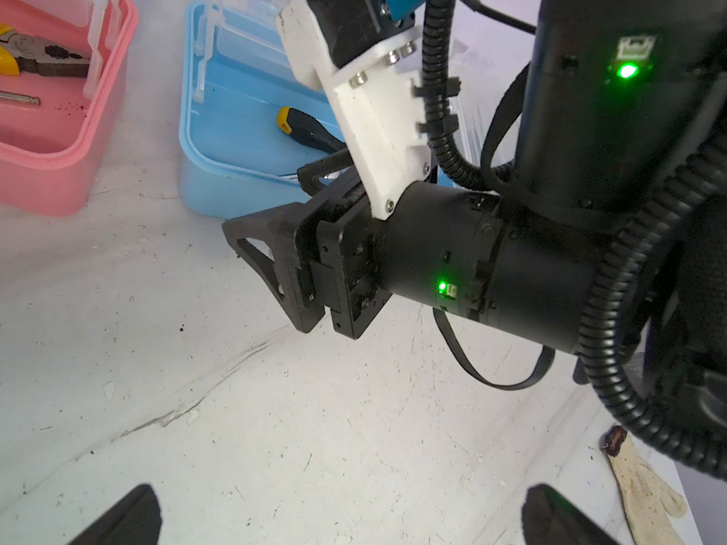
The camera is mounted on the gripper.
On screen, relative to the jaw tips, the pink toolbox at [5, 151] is higher.
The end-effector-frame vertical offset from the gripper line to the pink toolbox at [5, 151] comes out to 6.5 centimeters up.
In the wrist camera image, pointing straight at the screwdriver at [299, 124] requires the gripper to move up.
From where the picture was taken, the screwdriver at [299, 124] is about 37.7 centimeters away.
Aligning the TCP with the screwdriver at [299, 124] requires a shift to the left.
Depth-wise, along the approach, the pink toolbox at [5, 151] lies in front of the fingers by 14.5 centimeters.
